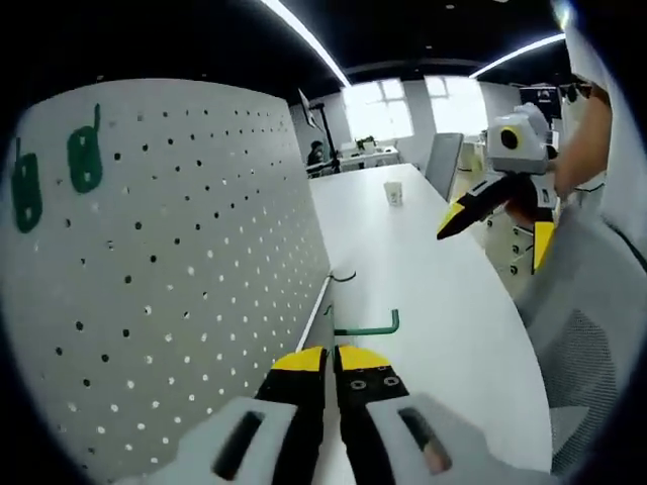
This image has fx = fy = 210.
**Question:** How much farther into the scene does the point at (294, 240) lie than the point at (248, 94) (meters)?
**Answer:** around 0.11 m

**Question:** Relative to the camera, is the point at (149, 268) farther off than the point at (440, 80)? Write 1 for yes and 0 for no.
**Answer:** 0

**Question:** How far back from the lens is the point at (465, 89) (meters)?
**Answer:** around 3.59 m

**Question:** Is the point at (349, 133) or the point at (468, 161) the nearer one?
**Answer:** the point at (468, 161)

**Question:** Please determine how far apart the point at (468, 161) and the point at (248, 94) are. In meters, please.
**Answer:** around 5.20 m

